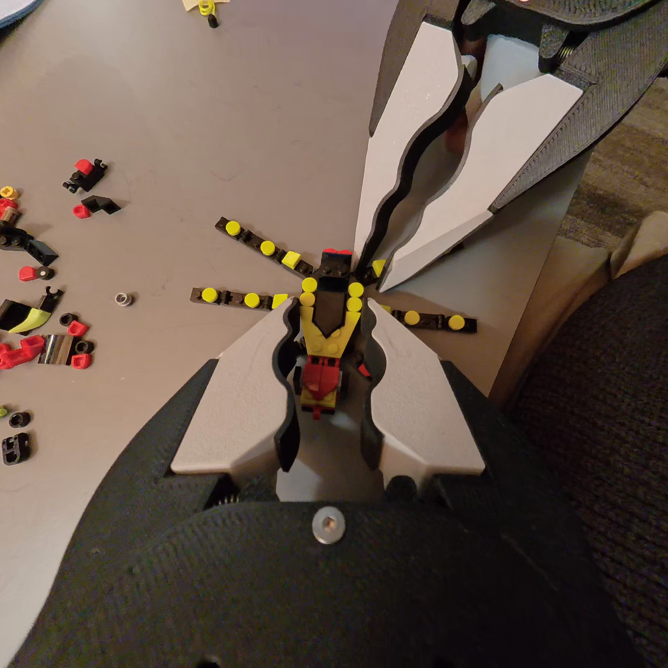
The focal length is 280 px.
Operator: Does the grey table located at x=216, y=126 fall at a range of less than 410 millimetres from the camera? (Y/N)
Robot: Y
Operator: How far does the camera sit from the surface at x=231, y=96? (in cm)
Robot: 19.8 centimetres
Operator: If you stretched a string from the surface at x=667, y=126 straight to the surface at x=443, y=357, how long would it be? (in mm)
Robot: 1740 millimetres
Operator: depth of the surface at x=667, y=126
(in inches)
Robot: 42.6 inches
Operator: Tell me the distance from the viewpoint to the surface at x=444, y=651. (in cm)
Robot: 3.8 centimetres
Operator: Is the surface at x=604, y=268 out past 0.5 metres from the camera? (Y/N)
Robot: N
